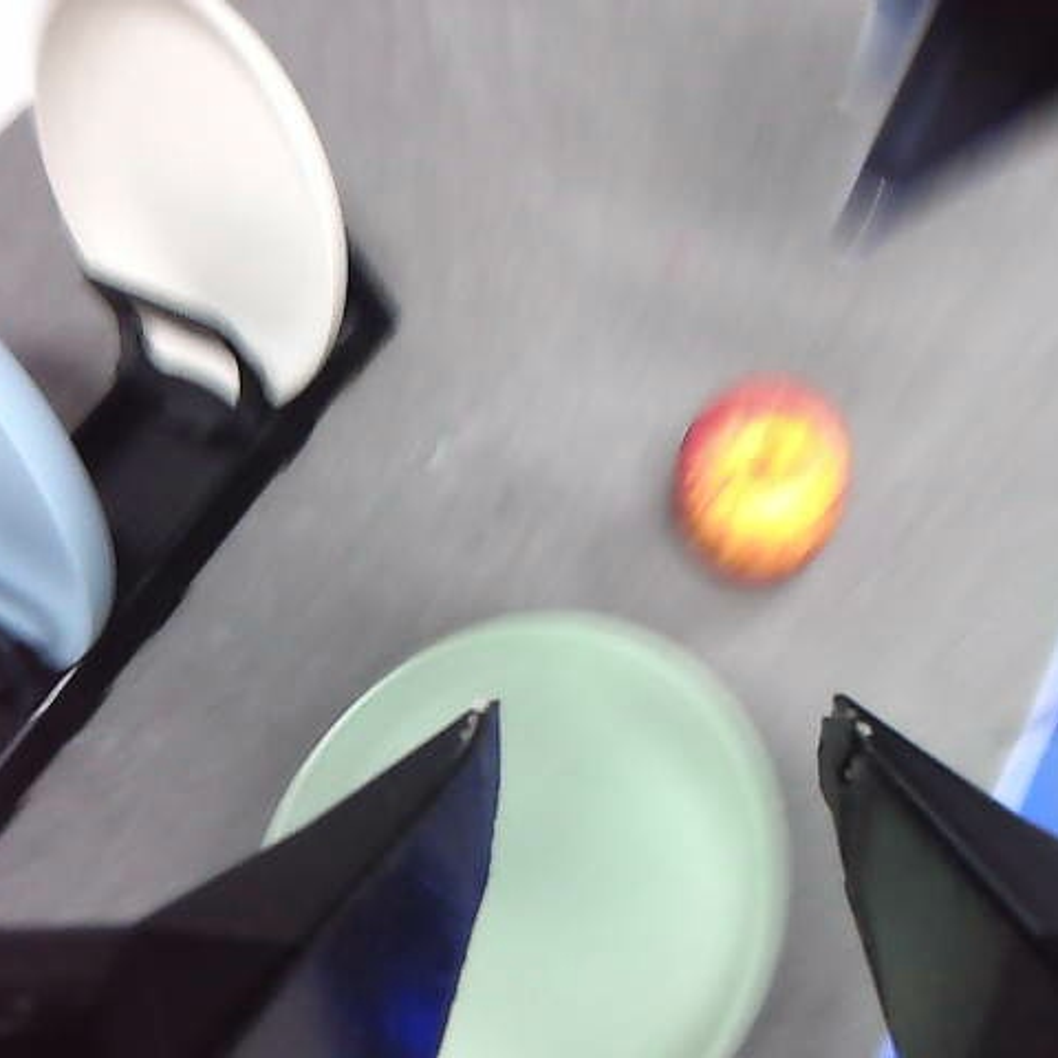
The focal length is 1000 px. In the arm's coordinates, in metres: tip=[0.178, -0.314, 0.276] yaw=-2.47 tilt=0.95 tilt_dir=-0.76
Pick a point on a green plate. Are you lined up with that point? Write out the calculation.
Green plate: pixel (627, 937)
Where the gripper would land if it went straight down: (817, 1018)
Gap right in the image ≈ -0.069 m
Gap up in the image ≈ 0.028 m
Image right, in the arm's axes = (cos(yaw), sin(yaw)) = (cos(-2.47), sin(-2.47)) = (-0.783, -0.622)
Image up, in the arm's axes = (-sin(yaw), cos(yaw)) = (0.622, -0.783)
Move = gap right × image right + gap up × image up = -0.069 × (-0.783, -0.622) + 0.028 × (0.622, -0.783) = (0.071, 0.021) m
Target = tip + move = (0.178, -0.314) + (0.071, 0.021) = (0.249, -0.293) m
Length of the move = √(0.071² + 0.021²) = 0.074 m
Lined up (within 0.02 m)? 0.074 ≥ 0.02, so no
